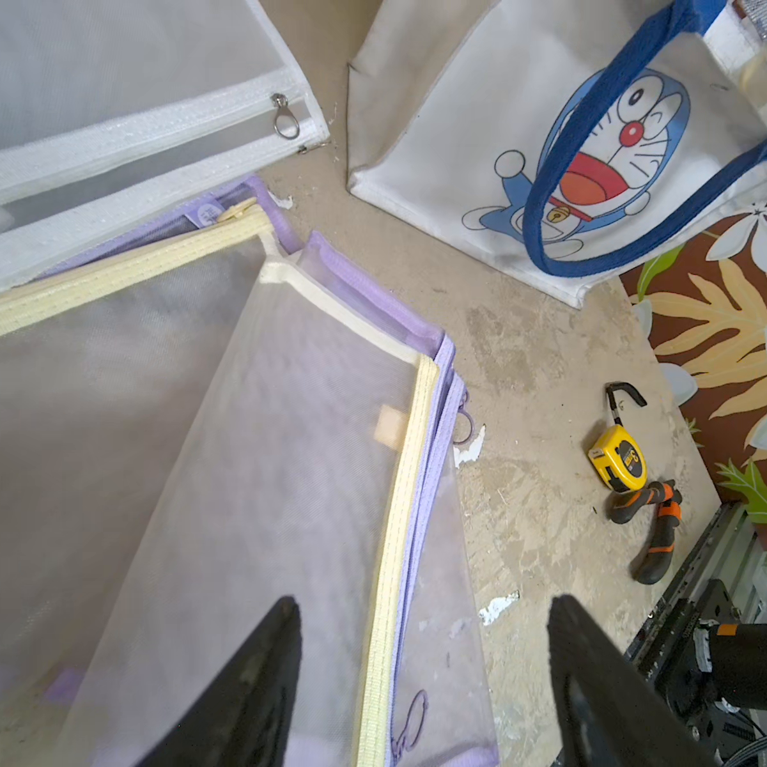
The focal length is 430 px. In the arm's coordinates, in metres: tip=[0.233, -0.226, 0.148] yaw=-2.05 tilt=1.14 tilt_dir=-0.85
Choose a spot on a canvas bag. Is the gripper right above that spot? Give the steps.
Canvas bag: at (488, 89)
Going straight down, the gripper lands at: (235, 639)
Offset right in the image ≈ 0.058 m
Offset up in the image ≈ 0.290 m
Image right, in the arm's axes = (cos(yaw), sin(yaw)) = (cos(-2.05), sin(-2.05)) = (-0.461, -0.887)
Image up, in the arm's axes = (-sin(yaw), cos(yaw)) = (0.887, -0.461)
Move = offset right × image right + offset up × image up = 0.058 × (-0.461, -0.887) + 0.290 × (0.887, -0.461) = (0.230, -0.185) m
Goal = tip + move = (0.233, -0.226) + (0.230, -0.185) = (0.463, -0.411) m
Distance to move = √(0.230² + (-0.185)²) = 0.295 m
Lined up (within 0.02 m)? 0.295 ≥ 0.02, so no
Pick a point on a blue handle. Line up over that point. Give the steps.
Blue handle: at (615, 81)
Going straight down, the gripper lands at: (235, 639)
Offset right in the image ≈ 0.098 m
Offset up in the image ≈ 0.255 m
Image right, in the arm's axes = (cos(yaw), sin(yaw)) = (cos(-2.05), sin(-2.05)) = (-0.461, -0.887)
Image up, in the arm's axes = (-sin(yaw), cos(yaw)) = (0.887, -0.461)
Move = offset right × image right + offset up × image up = 0.098 × (-0.461, -0.887) + 0.255 × (0.887, -0.461) = (0.181, -0.204) m
Goal = tip + move = (0.233, -0.226) + (0.181, -0.204) = (0.414, -0.430) m
Distance to move = √(0.181² + (-0.204)²) = 0.273 m
Lined up already (within 0.02 m)? 0.273 ≥ 0.02, so no
